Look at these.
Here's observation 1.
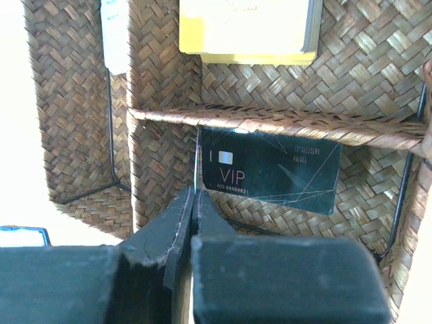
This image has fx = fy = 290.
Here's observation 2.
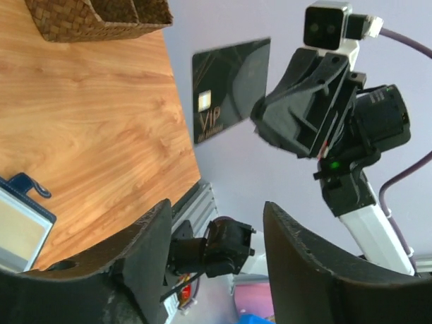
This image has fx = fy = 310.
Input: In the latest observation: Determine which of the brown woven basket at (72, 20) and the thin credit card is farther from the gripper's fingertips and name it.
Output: The brown woven basket.
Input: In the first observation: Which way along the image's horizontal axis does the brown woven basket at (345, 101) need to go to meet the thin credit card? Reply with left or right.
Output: Left.
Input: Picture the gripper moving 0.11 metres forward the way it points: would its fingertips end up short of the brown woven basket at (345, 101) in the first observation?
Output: No.
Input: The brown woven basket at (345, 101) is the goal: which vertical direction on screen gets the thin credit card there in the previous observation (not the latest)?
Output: Up.
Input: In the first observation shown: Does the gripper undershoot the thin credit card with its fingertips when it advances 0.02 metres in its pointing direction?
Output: Yes.
